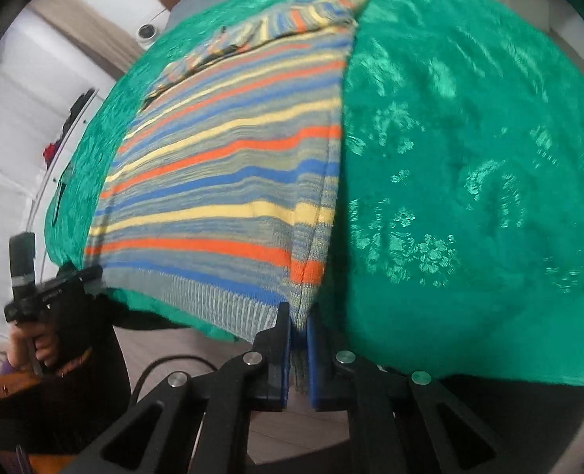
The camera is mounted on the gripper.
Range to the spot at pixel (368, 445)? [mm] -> 39 mm
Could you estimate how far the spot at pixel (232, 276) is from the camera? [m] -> 0.146 m
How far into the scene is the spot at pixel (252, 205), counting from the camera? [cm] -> 16.0 cm
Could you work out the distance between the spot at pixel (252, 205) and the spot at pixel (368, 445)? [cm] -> 14.7 cm
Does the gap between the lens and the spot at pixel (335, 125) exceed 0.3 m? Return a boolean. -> false
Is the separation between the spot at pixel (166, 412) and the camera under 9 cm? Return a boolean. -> true
